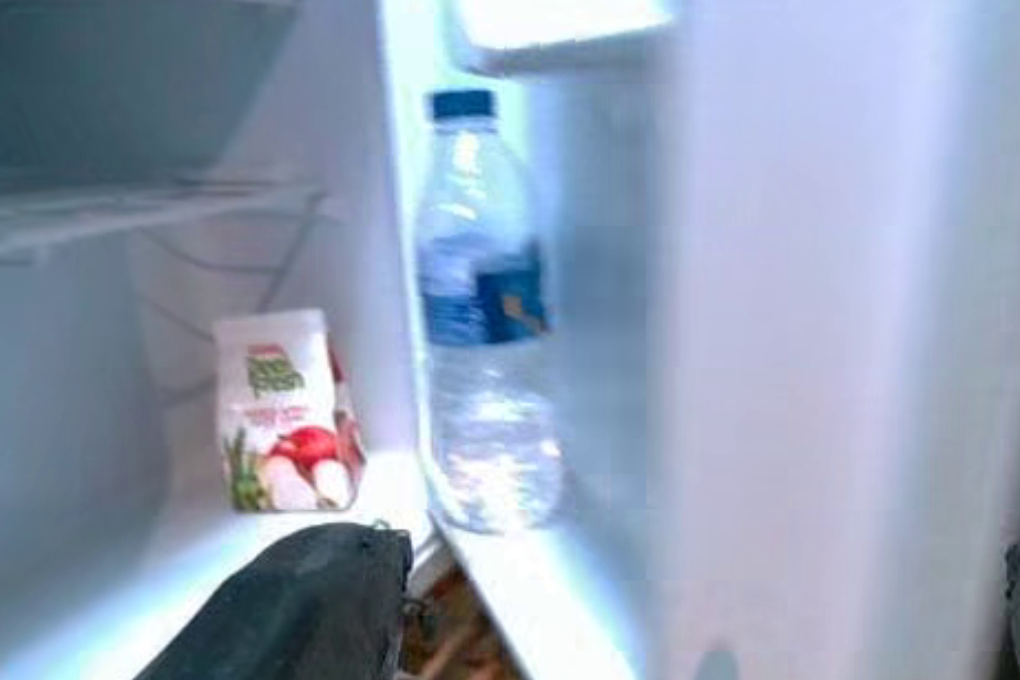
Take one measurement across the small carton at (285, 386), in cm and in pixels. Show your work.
Actual size ≈ 11.9 cm
Opposite edges: (278, 313), (298, 510)
Apparent size = √((298 − 278)² + (510 − 313)²) = 198 px
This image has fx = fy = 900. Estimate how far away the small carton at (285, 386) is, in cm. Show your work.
Depth = focal length × actual size ÷ apparent size = 900 × 11.9 ÷ 198 = 54.1 cm
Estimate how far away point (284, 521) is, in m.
0.539
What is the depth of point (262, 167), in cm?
55.8
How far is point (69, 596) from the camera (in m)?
0.467
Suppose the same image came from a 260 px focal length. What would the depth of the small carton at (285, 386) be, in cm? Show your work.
Depth = focal length × actual size ÷ apparent size = 260 × 11.9 ÷ 198 = 15.6 cm
